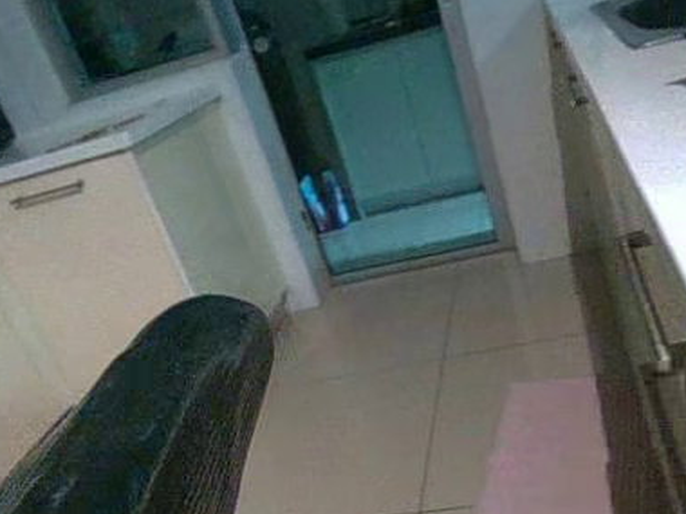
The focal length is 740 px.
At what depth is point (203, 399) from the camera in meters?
0.08

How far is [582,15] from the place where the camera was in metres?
1.14

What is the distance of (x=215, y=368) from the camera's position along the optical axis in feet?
0.27

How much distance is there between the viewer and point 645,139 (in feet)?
1.73

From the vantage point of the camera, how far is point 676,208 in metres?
0.41

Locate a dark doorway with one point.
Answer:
[358,56]

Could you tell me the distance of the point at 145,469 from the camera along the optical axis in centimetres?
6.5

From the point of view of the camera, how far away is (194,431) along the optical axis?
74 millimetres

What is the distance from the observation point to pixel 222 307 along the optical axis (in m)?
0.10
